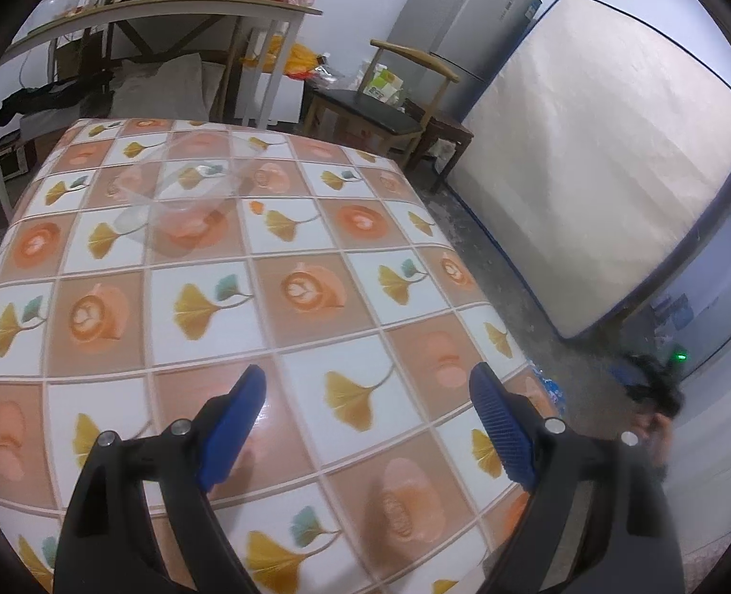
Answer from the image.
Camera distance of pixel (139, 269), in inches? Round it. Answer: 8 inches.
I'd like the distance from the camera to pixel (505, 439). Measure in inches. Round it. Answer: Depth: 3 inches.
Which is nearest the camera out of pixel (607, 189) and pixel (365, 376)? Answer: Pixel (365, 376) is in front.
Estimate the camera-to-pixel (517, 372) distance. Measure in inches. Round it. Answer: 12 inches, roughly.
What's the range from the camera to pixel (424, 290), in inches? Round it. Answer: About 13 inches.
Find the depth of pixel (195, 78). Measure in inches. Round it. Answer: It's roughly 34 inches from the lens.
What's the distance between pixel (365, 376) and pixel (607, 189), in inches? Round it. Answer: About 60 inches apart.
